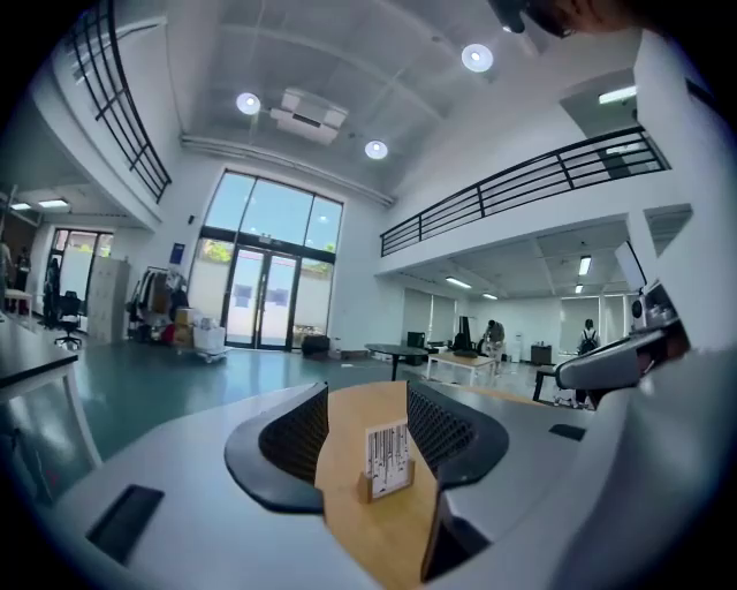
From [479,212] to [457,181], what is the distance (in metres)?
0.98

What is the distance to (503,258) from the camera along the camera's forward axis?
2952 mm

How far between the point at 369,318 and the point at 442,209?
10.395 ft

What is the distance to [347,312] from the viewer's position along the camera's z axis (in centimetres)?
438.4

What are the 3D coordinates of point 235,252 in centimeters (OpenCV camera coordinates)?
(-291.4, -108.9, 330.2)

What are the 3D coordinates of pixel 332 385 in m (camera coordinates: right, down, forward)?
(-0.509, 1.271, 2.468)

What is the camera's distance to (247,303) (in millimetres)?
3452

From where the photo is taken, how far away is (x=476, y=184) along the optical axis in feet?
7.93

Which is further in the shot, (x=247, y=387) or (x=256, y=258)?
(x=256, y=258)

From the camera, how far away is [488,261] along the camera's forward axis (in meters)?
3.22

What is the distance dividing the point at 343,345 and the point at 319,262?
2.19 metres

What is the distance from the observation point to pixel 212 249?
303.2 cm

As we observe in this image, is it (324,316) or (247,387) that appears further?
(324,316)

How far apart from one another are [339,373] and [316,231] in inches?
137.16

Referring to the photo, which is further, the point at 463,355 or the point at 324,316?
the point at 324,316

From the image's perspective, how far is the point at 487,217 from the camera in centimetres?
216.8

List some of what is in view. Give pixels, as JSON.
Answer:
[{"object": "holder", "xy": [366, 489]}]

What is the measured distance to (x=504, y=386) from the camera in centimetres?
289.4
